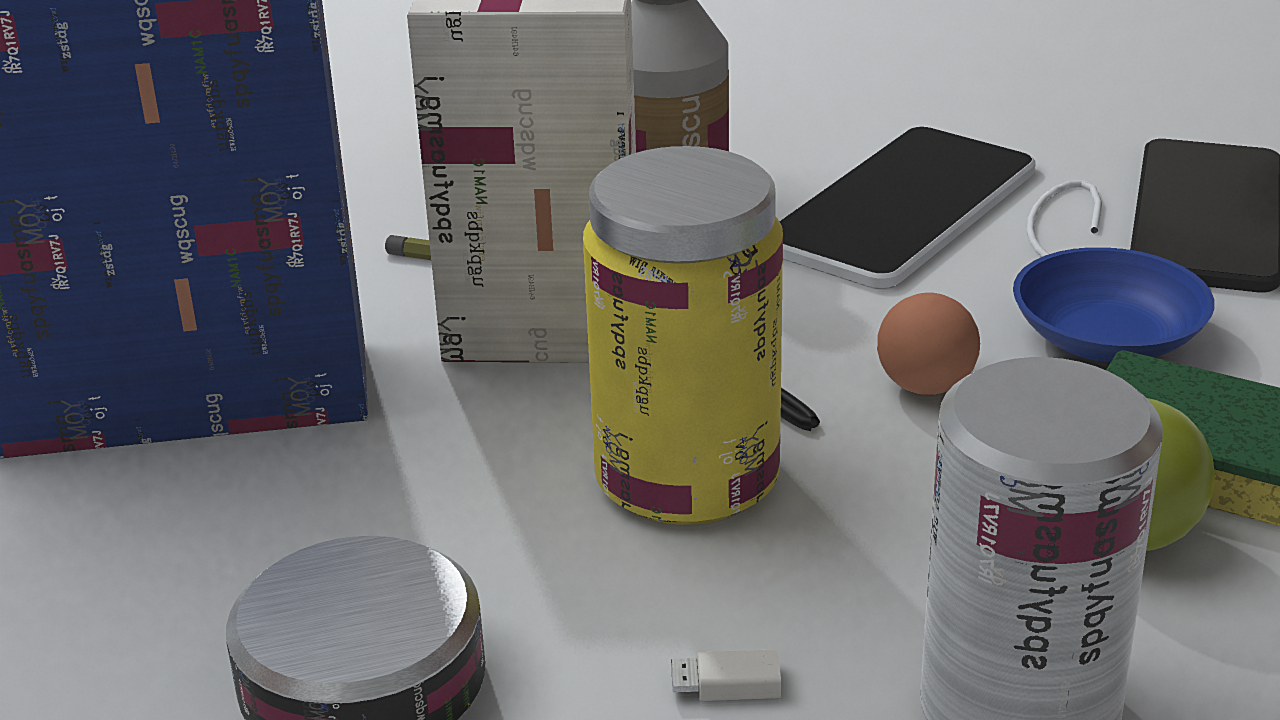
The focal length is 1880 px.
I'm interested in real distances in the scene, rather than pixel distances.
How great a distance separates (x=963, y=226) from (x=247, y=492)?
0.372m

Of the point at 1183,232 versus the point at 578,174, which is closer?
the point at 578,174

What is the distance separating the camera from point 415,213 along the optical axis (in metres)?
0.949

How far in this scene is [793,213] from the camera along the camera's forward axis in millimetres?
920

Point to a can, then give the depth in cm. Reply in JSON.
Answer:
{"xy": [1037, 542], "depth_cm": 55.2}

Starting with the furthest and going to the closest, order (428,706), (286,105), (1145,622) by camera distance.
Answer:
(286,105) → (1145,622) → (428,706)

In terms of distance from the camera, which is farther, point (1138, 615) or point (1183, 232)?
point (1183, 232)

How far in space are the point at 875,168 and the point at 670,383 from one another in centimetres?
31.6

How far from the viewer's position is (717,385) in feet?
2.246

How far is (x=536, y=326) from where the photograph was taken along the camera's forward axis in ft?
2.674

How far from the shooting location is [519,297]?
808 mm

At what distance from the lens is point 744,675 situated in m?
0.636

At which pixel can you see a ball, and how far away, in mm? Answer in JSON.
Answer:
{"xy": [928, 343], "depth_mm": 768}

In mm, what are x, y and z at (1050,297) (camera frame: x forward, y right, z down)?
(844, 184, -28)

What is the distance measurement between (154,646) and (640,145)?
0.345 m

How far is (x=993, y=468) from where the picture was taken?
547 millimetres

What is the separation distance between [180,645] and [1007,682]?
0.291m

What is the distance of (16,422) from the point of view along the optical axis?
0.766 m

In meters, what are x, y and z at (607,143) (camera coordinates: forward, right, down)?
(0.766, -0.013, -0.088)
